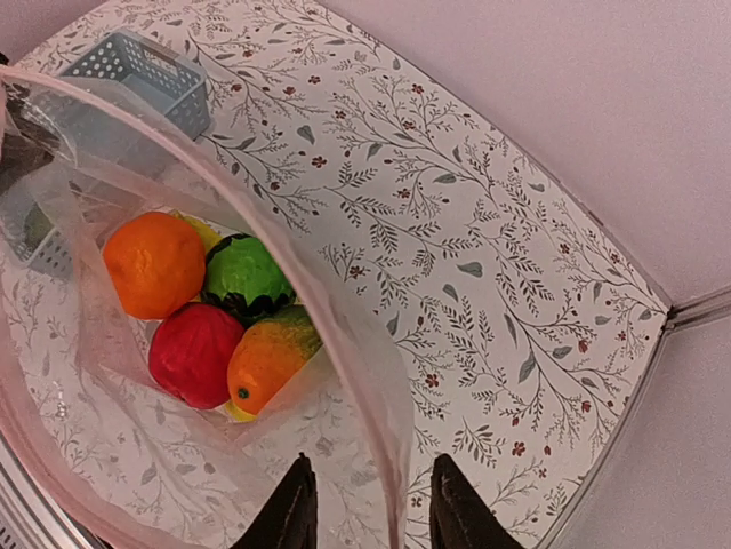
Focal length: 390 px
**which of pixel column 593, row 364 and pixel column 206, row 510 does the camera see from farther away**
pixel column 593, row 364

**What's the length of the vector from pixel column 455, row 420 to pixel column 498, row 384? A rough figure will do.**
around 62 millimeters

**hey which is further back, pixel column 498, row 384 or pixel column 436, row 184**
pixel column 436, row 184

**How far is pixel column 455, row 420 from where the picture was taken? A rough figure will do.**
around 373 millimeters

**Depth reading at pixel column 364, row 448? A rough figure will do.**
around 352 millimeters

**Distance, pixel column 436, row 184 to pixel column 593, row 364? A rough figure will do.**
around 296 millimeters

